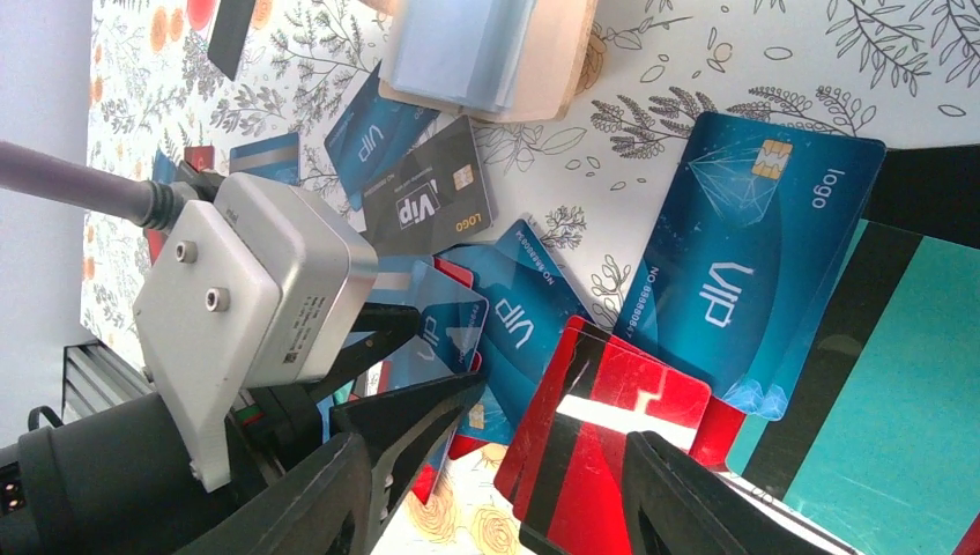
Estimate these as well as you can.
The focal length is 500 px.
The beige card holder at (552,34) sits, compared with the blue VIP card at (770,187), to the left in the photo.
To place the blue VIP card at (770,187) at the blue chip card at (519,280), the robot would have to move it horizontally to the left in the image.
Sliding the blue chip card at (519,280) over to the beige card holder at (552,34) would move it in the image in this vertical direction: up.
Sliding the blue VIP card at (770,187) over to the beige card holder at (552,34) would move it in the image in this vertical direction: up.
